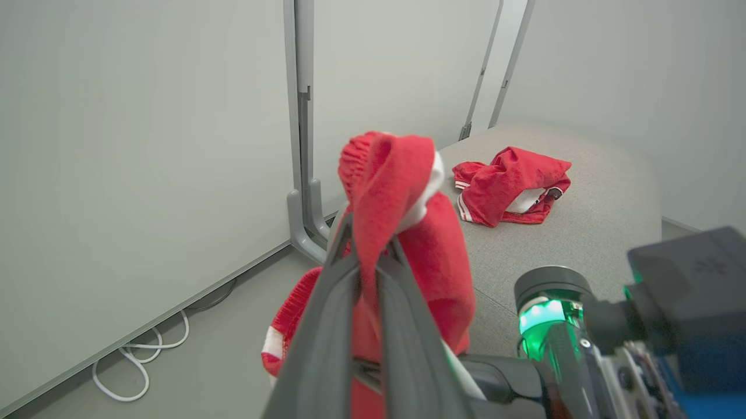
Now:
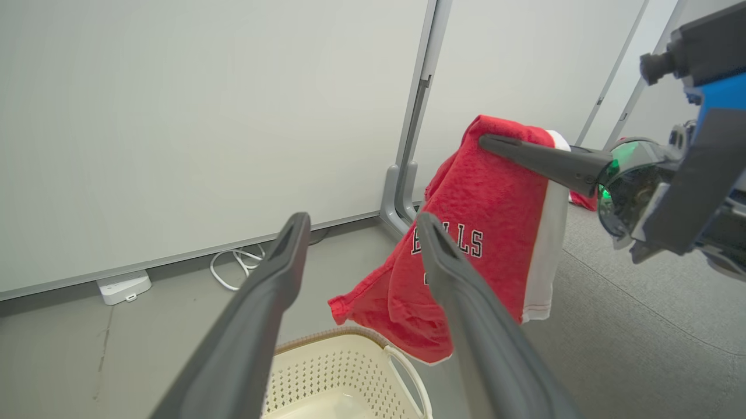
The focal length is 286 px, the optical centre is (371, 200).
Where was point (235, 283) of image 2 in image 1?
[131, 390]
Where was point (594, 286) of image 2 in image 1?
[508, 321]
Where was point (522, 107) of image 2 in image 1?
[414, 95]
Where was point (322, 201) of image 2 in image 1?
[216, 256]
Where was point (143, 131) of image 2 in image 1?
out of view
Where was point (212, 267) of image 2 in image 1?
[95, 377]
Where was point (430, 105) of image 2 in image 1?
[317, 117]
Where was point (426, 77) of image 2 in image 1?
[305, 88]
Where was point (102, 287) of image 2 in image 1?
out of view
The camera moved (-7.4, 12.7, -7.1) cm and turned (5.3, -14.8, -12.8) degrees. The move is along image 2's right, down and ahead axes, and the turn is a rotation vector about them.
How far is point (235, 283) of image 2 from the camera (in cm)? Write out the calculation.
Match in image 1: (131, 390)
Lens distortion: too large to triangulate
Estimated depth ≈ 69.6 cm
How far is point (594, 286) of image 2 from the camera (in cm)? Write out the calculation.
Match in image 1: (508, 321)
Lens distortion: small
With the camera's turn undone = (508, 321) rotated by (-5.3, 14.8, 12.8) degrees = (582, 422)
Parallax in y = 422 - 286 = 136 px
Pixels from centre = 422 - 200 = 222 px
Depth = (focal length × move down - pixels from centre × move ahead) / parallax = (286 × 12.7 - 222 × (-7.1)) / 136 = (3632.2 - (-1576.2)) / 136 = 5208.4 / 136 = 38.3 cm
